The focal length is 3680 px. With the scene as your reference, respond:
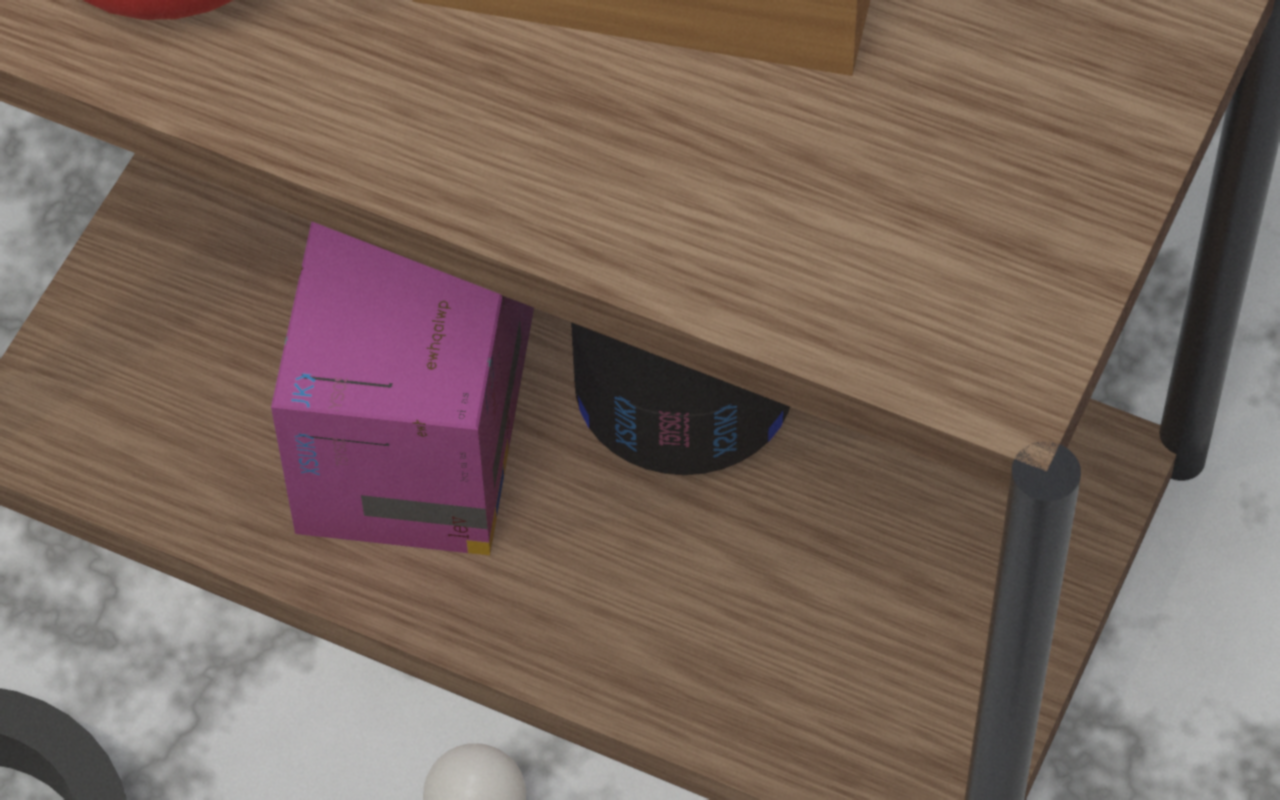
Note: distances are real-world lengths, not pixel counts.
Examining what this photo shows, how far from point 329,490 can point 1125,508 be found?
0.244m

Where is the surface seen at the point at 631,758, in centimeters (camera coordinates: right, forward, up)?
(-0.3, 109.9, -10.7)

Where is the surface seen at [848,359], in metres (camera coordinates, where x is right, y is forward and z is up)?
(0.050, 0.878, 0.010)

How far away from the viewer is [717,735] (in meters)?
1.092

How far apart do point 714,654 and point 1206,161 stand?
25.2 centimetres

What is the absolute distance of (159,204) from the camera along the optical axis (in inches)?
47.06

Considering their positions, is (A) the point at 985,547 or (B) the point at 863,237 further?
(A) the point at 985,547

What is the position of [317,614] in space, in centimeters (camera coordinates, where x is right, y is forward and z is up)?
(-9.8, 111.6, -6.5)

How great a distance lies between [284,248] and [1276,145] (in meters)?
0.341

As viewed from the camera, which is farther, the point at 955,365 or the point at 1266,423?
the point at 1266,423

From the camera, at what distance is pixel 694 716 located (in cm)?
109.6

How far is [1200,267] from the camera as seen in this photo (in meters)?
1.058

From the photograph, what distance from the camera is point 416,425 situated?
106.3cm

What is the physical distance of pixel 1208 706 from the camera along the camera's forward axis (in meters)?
1.112

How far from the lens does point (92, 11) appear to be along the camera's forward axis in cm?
93.6

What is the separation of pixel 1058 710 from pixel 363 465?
219mm

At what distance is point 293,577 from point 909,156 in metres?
0.297

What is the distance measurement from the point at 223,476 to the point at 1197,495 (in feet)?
0.996

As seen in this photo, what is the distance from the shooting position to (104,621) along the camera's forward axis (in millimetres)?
1132

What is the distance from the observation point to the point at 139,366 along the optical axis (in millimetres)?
1163

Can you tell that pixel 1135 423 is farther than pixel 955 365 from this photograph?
Yes
